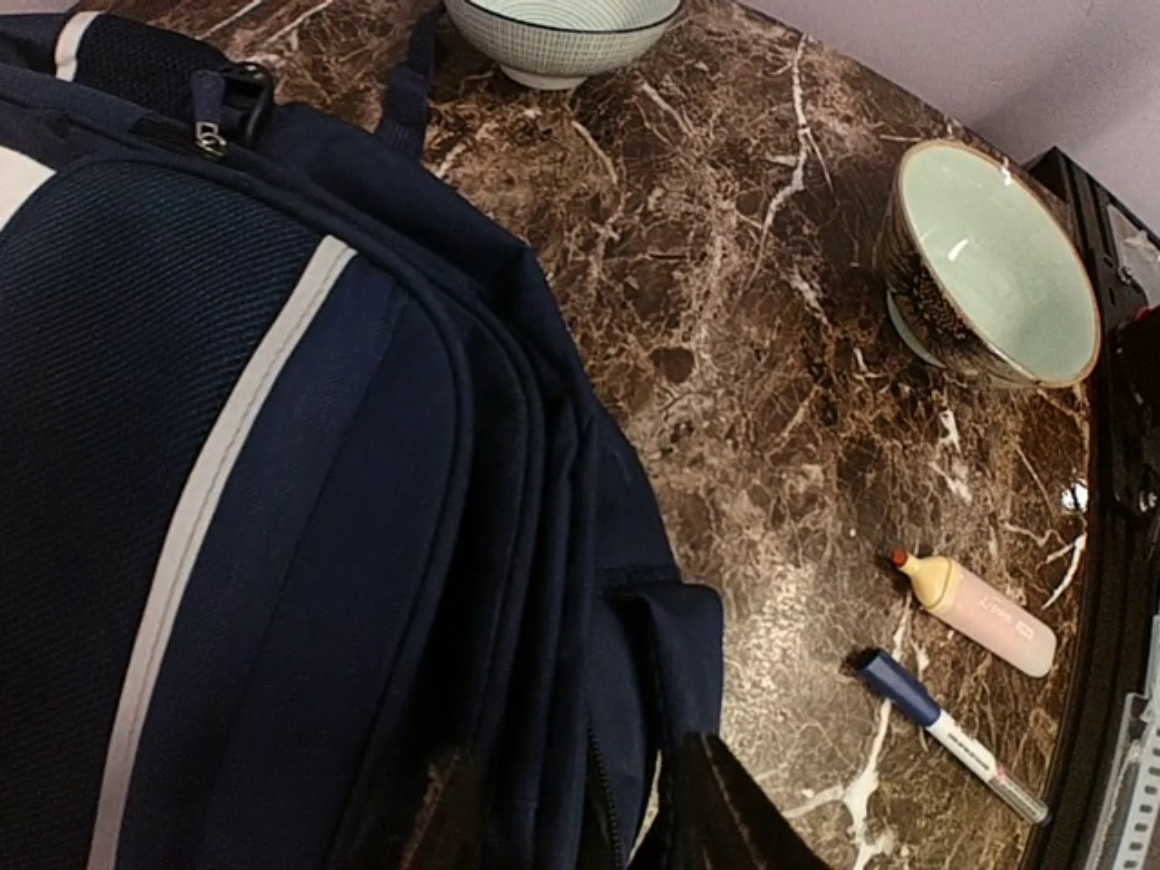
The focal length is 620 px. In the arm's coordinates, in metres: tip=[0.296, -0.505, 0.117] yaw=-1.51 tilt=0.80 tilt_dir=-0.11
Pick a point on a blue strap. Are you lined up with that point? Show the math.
Blue strap: pixel (405, 104)
Going straight down, the gripper lands at: (548, 741)
Offset right in the image ≈ -0.062 m
Offset up in the image ≈ 0.253 m
Image right, in the arm's axes = (cos(yaw), sin(yaw)) = (cos(-1.51), sin(-1.51)) = (0.061, -0.998)
Image up, in the arm's axes = (-sin(yaw), cos(yaw)) = (0.998, 0.061)
Move = offset right * image right + offset up * image up = -0.062 * (0.061, -0.998) + 0.253 * (0.998, 0.061) = (0.249, 0.077) m
Target = tip + move = (0.296, -0.505) + (0.249, 0.077) = (0.545, -0.428) m
Length of the move = sqrt(0.249^2 + 0.077^2) = 0.261 m
Lined up (within 0.02 m)? 0.261 >= 0.02, so no
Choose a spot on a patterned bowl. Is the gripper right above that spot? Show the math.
Patterned bowl: pixel (988, 289)
Going straight down, the gripper lands at: (548, 741)
Offset right in the image ≈ 0.211 m
Offset up in the image ≈ 0.168 m
Image right, in the arm's axes = (cos(yaw), sin(yaw)) = (cos(-1.51), sin(-1.51)) = (0.061, -0.998)
Image up, in the arm's axes = (-sin(yaw), cos(yaw)) = (0.998, 0.061)
Move = offset right * image right + offset up * image up = 0.211 * (0.061, -0.998) + 0.168 * (0.998, 0.061) = (0.181, -0.200) m
Target = tip + move = (0.296, -0.505) + (0.181, -0.200) = (0.477, -0.705) m
Length of the move = sqrt(0.181^2 + (-0.200)^2) = 0.270 m
Lined up (within 0.02 m)? 0.270 >= 0.02, so no
